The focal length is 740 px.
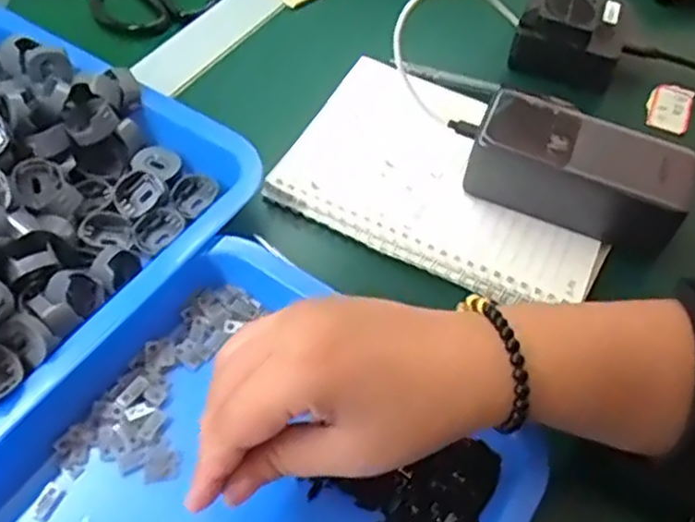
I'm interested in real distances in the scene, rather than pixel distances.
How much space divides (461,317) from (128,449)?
174 millimetres

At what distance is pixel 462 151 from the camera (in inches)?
18.20

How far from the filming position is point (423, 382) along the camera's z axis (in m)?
0.287

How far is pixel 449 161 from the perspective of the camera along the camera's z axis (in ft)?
1.533

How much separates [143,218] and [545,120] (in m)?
0.243

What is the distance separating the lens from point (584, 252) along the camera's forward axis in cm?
44.7

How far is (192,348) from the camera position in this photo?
39.4cm

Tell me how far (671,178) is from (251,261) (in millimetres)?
245

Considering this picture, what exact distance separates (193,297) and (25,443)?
0.349 ft

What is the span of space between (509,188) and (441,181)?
0.046 metres

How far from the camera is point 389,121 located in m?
0.476

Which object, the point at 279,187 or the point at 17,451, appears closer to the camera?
the point at 17,451

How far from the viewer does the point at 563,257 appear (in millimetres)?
441

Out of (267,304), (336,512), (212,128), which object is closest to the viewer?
(336,512)

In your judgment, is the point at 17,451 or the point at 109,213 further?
the point at 109,213

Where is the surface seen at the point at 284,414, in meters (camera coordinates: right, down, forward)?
(-0.023, 0.058, 0.282)

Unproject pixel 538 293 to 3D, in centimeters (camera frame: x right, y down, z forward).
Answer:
(11.1, 1.9, 41.8)

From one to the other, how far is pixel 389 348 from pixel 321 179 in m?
0.195

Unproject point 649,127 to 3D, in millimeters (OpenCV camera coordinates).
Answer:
(217, -96, 514)

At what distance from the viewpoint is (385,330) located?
0.283m

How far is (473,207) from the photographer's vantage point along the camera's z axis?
1.496ft

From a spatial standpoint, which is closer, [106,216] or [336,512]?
[336,512]

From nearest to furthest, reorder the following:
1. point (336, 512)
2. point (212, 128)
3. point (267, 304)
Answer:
point (336, 512), point (267, 304), point (212, 128)
